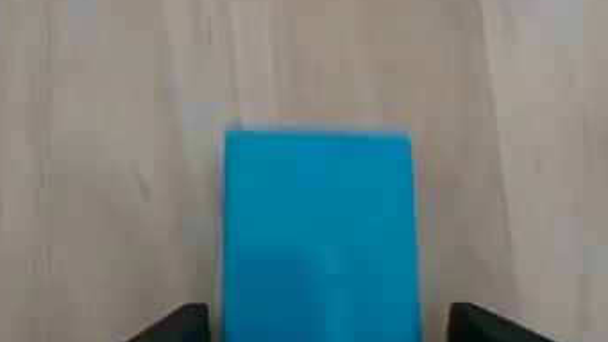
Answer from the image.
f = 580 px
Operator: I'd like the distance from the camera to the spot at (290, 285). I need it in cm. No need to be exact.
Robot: The depth is 10 cm.
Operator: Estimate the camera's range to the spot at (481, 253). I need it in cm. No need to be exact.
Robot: About 12 cm.
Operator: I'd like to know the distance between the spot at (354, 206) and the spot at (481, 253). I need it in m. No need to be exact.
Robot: It comes to 0.04 m.
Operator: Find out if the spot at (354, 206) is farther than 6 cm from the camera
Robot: Yes.
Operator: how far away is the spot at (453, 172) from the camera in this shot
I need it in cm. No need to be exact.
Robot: That's 13 cm.
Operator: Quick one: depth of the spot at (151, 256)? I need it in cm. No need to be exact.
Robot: The spot at (151, 256) sits about 11 cm away.
